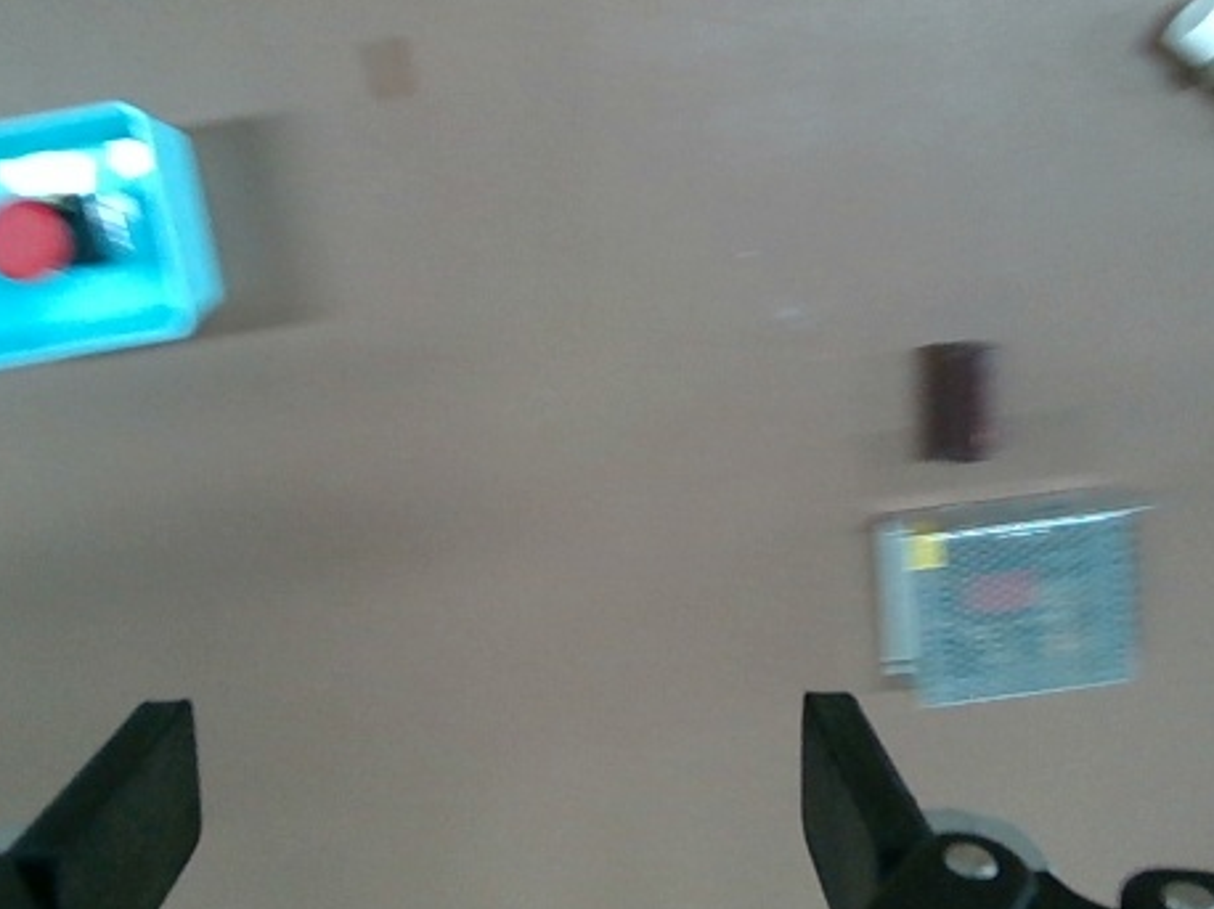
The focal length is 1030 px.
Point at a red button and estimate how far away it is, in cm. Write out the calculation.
Location: (27, 234)
Edge pixels: (26, 200), (26, 279)
Span in the image = 279 - 200 = 79 px
Real span ≈ 3.7 cm
Distance = focal length * real span / span in the image = 1030 * 3.7 / 79 = 48.2 cm
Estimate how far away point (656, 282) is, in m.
0.553
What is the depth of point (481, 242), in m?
0.549
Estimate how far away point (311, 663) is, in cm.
59.1
